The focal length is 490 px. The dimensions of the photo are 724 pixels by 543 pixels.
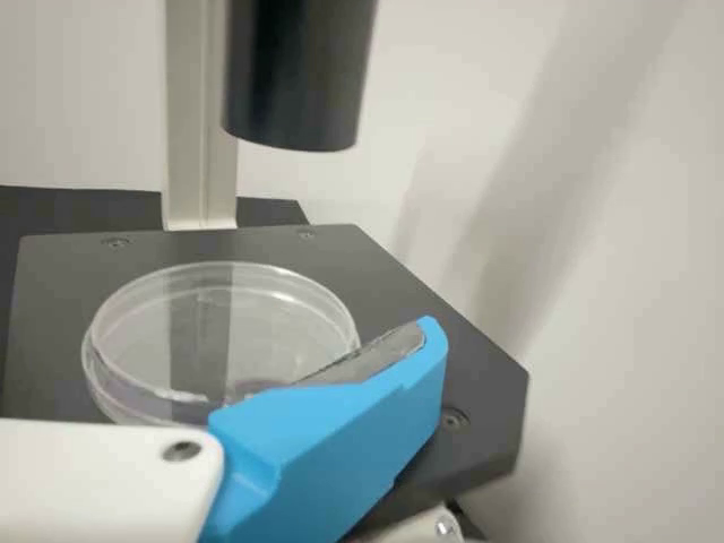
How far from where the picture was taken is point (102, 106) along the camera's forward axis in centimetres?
71.2

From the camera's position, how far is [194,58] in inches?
10.39

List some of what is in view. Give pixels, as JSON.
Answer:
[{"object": "microscope stage", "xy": [375, 272]}, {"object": "petri dish", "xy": [215, 327]}]

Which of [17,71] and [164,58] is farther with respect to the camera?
[17,71]

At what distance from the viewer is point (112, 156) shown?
29.44 inches

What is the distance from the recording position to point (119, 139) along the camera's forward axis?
0.739m

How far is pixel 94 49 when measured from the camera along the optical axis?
2.216 feet

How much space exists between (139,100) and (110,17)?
0.108 meters

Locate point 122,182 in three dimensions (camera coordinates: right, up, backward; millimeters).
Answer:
(-372, 136, -771)

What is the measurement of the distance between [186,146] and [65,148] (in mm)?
559

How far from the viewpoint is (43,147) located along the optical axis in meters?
0.714

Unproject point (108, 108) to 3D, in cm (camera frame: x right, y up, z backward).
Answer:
(-36.5, 23.3, -71.5)

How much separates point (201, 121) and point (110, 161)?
55.5cm

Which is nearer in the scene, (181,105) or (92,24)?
(181,105)

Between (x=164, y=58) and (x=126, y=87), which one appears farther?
(x=126, y=87)

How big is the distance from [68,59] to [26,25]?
0.057 metres

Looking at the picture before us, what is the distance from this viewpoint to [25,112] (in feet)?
2.252

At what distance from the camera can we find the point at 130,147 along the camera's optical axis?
749 millimetres
